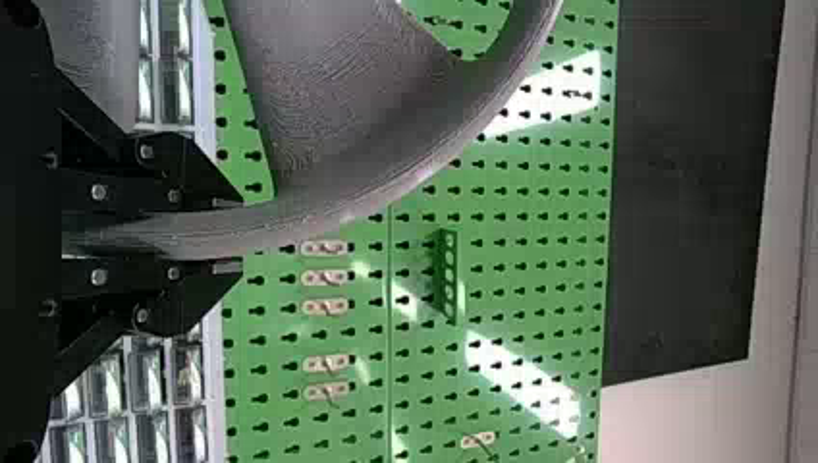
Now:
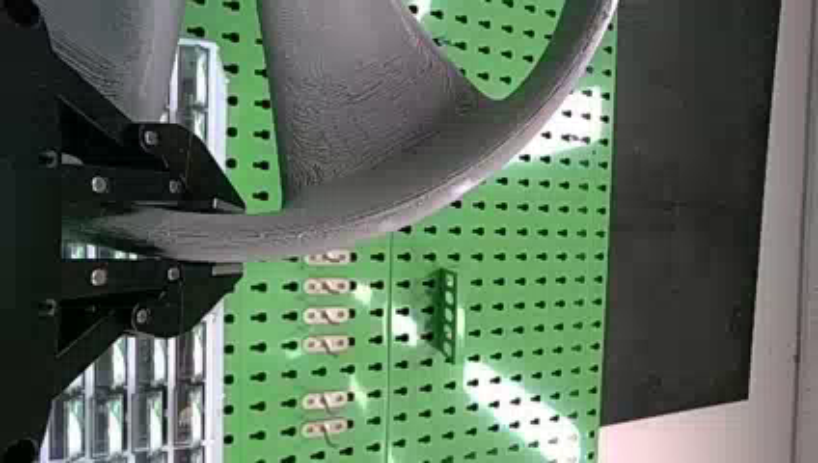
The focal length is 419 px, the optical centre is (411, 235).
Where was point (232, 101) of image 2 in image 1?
[219, 56]
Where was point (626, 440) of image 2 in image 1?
[627, 399]
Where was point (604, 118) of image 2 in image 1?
[606, 73]
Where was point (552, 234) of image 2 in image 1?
[553, 193]
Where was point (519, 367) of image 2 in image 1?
[521, 328]
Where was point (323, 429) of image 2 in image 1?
[325, 391]
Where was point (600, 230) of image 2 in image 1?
[602, 189]
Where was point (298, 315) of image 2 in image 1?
[296, 277]
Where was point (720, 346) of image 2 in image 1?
[721, 306]
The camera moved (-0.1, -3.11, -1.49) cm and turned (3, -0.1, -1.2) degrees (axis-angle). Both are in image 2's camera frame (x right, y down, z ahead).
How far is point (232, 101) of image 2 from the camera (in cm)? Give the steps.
In image 1: (219, 56)
Lens distortion: small
With the camera's turn undone = (219, 56) rotated by (-3, 0.1, 1.2) degrees = (227, 78)
Parallax in y = 78 - 101 = -23 px
Pixels from centre = 78 - 235 = -157 px
Depth = (focal length · move down - pixels from centre · move ahead) / parallax = (419 · (-3.11) - (-157) · (-1.49)) / (-23) = (-1303.09 - 233.93) / (-23) = -1537.02 / (-23) = 66.8 cm
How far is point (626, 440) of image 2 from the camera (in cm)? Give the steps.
In image 1: (627, 399)
Lens distortion: small
With the camera's turn undone = (627, 399) rotated by (-3, 0.1, 1.2) degrees = (629, 430)
Parallax in y = 430 - 440 = -10 px
Pixels from centre = 430 - 235 = 195 px
Depth = (focal length · move down - pixels from centre · move ahead) / parallax = (419 · (-3.11) - 195 · (-1.49)) / (-10) = (-1303.09 - (-290.55)) / (-10) = -1012.54 / (-10) = 101.3 cm
